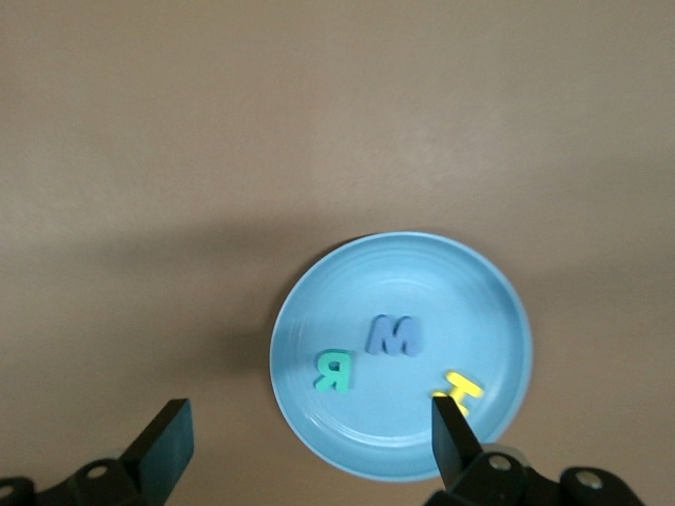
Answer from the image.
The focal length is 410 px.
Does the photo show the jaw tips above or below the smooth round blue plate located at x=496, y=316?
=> In the photo, the jaw tips are below the smooth round blue plate located at x=496, y=316.
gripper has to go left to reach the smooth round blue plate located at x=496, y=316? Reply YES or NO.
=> NO
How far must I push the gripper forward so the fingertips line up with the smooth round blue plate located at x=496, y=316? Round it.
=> Around 15 centimetres forward.
